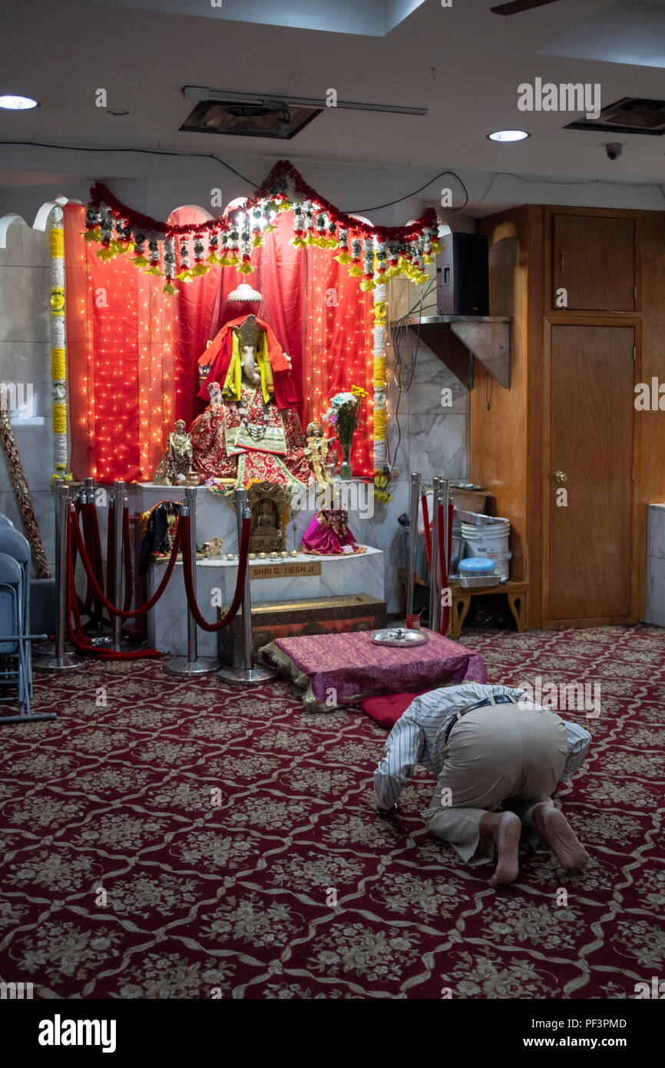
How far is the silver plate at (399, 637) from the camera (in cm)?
648.4
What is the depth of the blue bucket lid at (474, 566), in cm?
792.6
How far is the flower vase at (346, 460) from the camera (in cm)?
852.3
